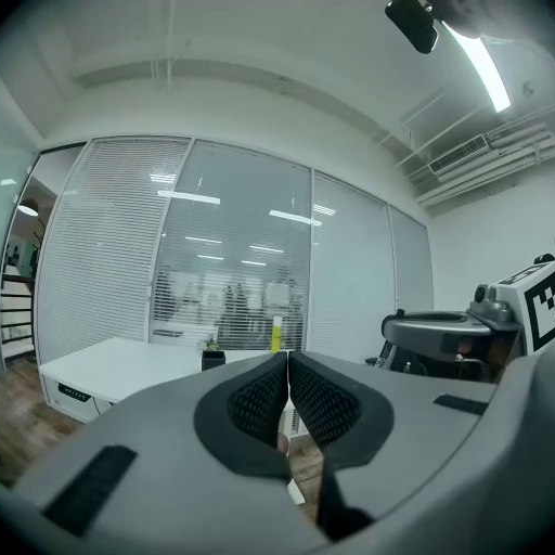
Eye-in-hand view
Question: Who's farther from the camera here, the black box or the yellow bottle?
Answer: yellow bottle

